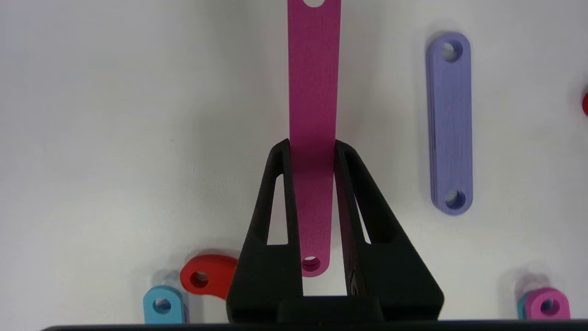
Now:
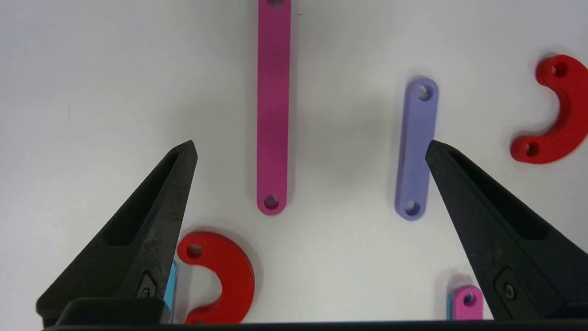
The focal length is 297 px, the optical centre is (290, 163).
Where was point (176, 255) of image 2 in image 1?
[181, 286]
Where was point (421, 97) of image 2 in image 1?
[446, 58]
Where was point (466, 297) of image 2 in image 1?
[545, 302]
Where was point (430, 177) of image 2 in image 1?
[473, 158]
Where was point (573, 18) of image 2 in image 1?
out of view
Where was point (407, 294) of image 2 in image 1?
[463, 304]
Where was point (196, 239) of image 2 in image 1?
[199, 265]
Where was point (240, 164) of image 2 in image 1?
[236, 174]
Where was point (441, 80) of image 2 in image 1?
[470, 33]
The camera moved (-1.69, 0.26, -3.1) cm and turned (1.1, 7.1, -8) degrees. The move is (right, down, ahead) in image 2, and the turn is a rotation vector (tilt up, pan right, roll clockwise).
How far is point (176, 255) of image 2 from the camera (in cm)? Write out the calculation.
In image 1: (181, 286)
Lens distortion: small
Corrected for the turn = (181, 286) rotated by (-1.1, -7.1, 8) degrees = (118, 280)
Disparity in x = 118 - 176 = -58 px
Pixels from centre = 118 - 290 = -172 px
Depth = (focal length * move right - pixels from centre * move ahead) / disparity = (297 * (-1.69) - (-172) * (-3.1)) / (-58) = (-501.93 - 533.2) / (-58) = -1035.13 / (-58) = 17.8 cm
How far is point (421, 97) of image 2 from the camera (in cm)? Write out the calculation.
In image 1: (446, 58)
Lens distortion: small
Corrected for the turn = (446, 58) rotated by (-1.1, -7.1, 8) degrees = (413, 89)
Disparity in x = 413 - 421 = -8 px, too small to triangulate
Depth ≈ 18.1 cm
